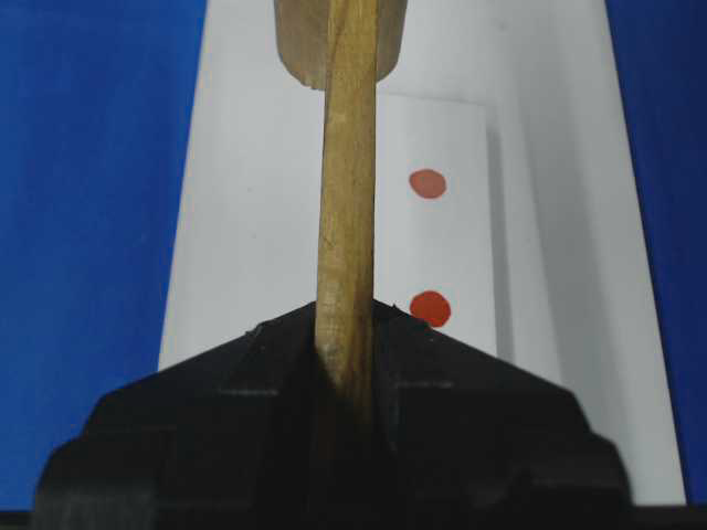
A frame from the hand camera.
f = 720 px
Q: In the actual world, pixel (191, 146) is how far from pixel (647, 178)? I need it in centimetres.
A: 23.3
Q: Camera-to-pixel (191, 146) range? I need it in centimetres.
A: 35.0
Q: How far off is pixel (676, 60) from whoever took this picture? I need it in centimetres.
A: 40.5
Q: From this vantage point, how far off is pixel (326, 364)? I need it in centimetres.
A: 12.2
